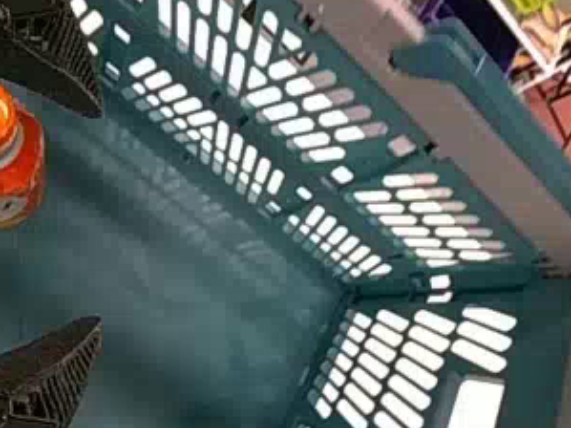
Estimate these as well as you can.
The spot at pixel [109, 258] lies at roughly 0.32 m from the camera.
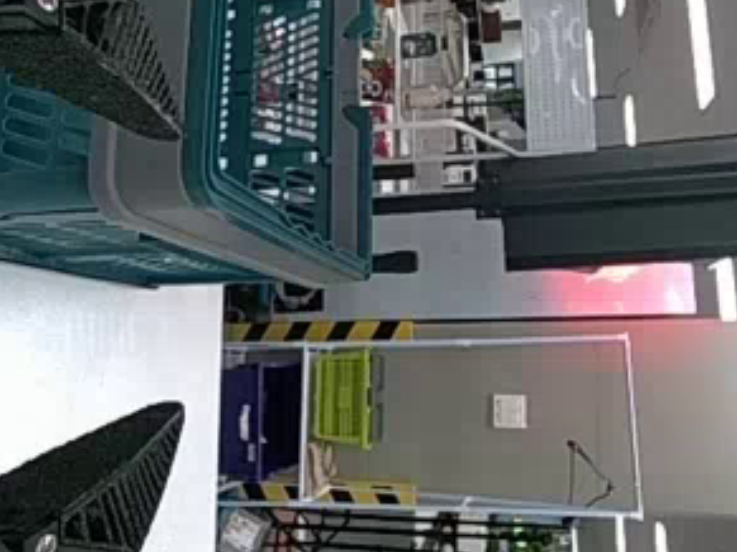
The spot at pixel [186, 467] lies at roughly 0.65 m from the camera.
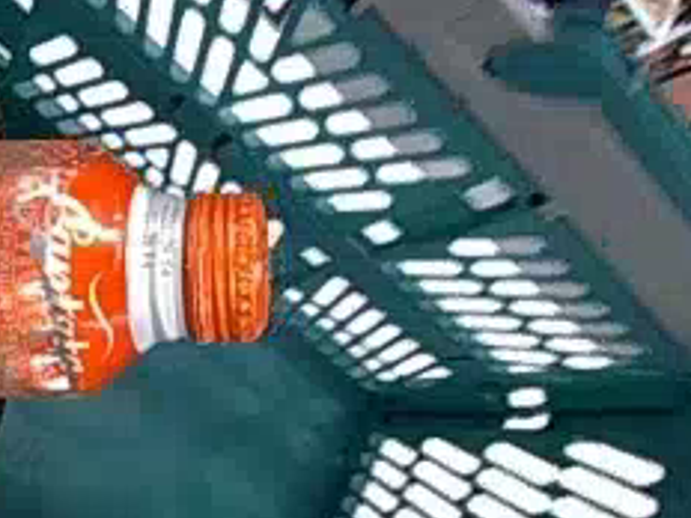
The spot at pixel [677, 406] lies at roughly 0.28 m from the camera.
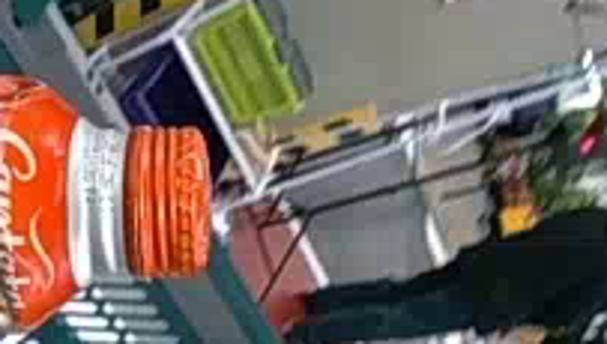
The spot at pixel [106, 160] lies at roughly 0.14 m from the camera.
